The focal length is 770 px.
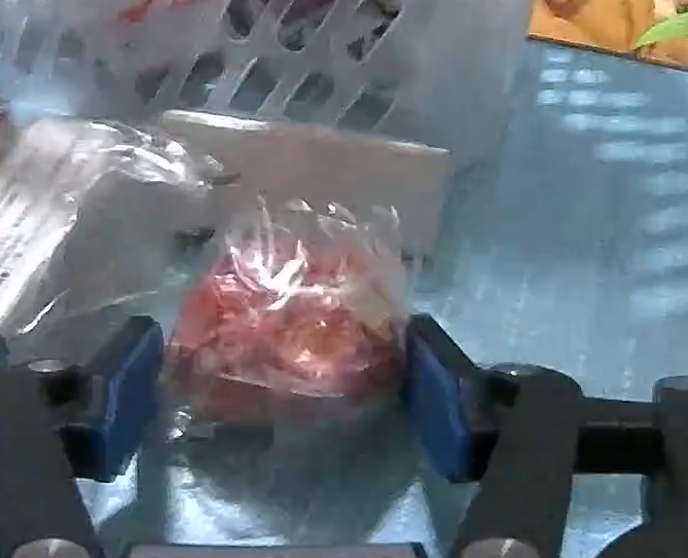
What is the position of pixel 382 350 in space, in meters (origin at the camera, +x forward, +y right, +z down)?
(0.126, 0.006, 0.012)

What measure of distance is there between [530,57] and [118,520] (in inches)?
8.66

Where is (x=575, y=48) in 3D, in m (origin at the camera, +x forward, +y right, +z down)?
(0.284, 0.093, -0.088)

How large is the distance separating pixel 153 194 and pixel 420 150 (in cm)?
6.5

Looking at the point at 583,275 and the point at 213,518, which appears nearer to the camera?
the point at 213,518

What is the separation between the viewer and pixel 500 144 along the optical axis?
0.755 feet

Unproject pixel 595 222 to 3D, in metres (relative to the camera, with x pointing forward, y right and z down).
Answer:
(0.212, 0.072, -0.014)

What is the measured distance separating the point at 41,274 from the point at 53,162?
0.117ft

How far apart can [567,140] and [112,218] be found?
14.7cm

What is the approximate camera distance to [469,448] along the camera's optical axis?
9.4cm

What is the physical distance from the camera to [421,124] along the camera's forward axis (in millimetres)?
206

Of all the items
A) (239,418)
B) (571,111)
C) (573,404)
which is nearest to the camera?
(573,404)

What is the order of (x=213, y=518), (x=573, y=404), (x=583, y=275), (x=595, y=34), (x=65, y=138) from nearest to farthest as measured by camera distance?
1. (x=573, y=404)
2. (x=213, y=518)
3. (x=65, y=138)
4. (x=583, y=275)
5. (x=595, y=34)

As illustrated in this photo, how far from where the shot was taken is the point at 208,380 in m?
0.12

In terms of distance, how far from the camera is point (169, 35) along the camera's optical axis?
0.664 feet

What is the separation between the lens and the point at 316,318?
12.7cm

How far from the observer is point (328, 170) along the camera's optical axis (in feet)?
0.62

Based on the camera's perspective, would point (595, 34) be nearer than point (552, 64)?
No

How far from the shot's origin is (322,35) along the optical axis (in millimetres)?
190

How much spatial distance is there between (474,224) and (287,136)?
0.191ft

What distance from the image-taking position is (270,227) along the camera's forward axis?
14.0 cm

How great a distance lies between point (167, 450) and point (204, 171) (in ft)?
0.23

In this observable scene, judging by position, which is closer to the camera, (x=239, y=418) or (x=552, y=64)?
(x=239, y=418)
